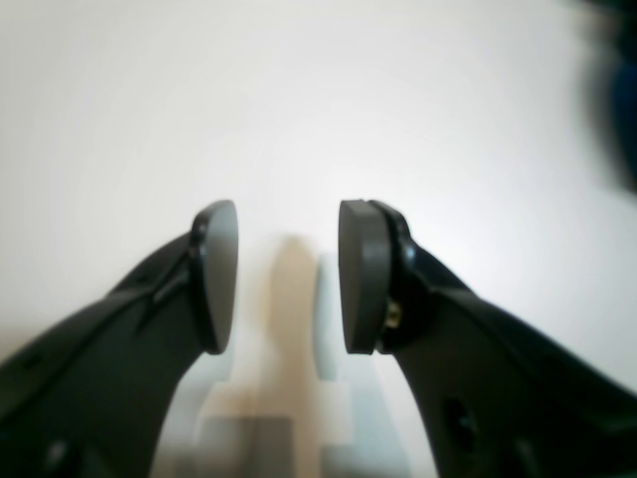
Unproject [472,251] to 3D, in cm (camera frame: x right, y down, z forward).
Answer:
(7.0, 0.6, 16.9)

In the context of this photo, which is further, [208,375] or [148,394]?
[208,375]

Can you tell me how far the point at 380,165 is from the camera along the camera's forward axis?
0.17 meters

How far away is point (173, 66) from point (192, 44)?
15 mm

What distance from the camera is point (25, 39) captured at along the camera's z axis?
159mm

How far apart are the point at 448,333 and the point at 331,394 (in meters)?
0.09

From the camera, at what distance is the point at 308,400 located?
0.14 meters

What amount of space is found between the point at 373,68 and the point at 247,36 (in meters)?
0.06

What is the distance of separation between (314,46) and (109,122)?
101 mm

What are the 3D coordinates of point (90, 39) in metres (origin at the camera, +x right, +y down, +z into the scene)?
(-0.106, -0.093, 0.161)

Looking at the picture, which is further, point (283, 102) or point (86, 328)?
point (283, 102)

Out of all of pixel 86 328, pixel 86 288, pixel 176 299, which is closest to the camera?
pixel 86 328

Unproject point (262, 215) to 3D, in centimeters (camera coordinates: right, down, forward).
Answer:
(-2.5, -1.0, 15.7)

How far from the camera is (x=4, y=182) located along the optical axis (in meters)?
0.15

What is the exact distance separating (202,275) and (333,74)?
129mm

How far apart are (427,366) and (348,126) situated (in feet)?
0.39

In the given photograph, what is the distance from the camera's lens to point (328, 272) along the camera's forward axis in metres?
0.15

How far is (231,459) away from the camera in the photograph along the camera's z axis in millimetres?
139

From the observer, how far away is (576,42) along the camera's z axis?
19.7 centimetres

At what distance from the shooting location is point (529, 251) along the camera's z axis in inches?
6.76

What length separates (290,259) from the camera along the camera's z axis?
0.505 feet

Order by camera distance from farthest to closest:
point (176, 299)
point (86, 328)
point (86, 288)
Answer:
point (86, 288) → point (176, 299) → point (86, 328)
